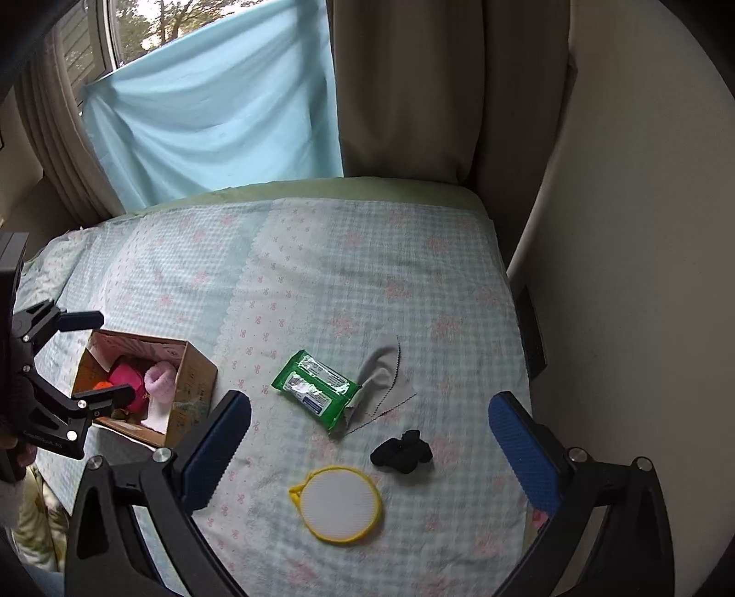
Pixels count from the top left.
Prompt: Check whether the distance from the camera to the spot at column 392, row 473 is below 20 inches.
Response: yes

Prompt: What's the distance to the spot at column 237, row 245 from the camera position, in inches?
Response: 23.5 inches

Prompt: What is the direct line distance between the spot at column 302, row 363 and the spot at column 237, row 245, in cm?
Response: 36.0 centimeters

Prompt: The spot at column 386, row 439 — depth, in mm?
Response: 359 millimeters

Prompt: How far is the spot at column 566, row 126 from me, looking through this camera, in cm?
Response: 40.8 centimeters

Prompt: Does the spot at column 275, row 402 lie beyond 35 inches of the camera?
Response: no

